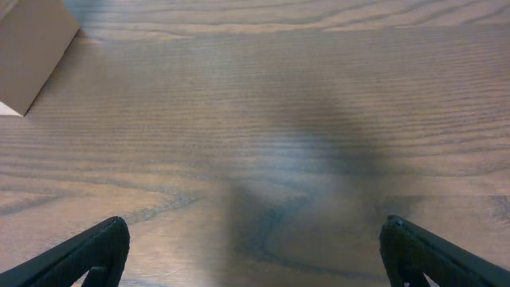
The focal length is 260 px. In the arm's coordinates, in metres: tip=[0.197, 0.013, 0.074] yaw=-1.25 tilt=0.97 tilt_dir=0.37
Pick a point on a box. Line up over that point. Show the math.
Box: pixel (40, 26)
Where the gripper would land: (263, 263)
Offset right in the picture: about -0.221 m
Offset up in the picture: about 0.215 m
Picture right, in the arm's axes = (cos(yaw), sin(yaw)) = (cos(-1.25), sin(-1.25)) = (0.315, -0.949)
Picture up, in the arm's axes = (-sin(yaw), cos(yaw)) = (0.949, 0.315)
Move = offset right * picture right + offset up * picture up = -0.221 * (0.315, -0.949) + 0.215 * (0.949, 0.315) = (0.134, 0.277) m
Target = tip + move = (0.197, 0.013) + (0.134, 0.277) = (0.331, 0.290) m
Length of the move = sqrt(0.134^2 + 0.277^2) = 0.308 m
Already lined up (within 0.02 m)? 0.308 >= 0.02, so no
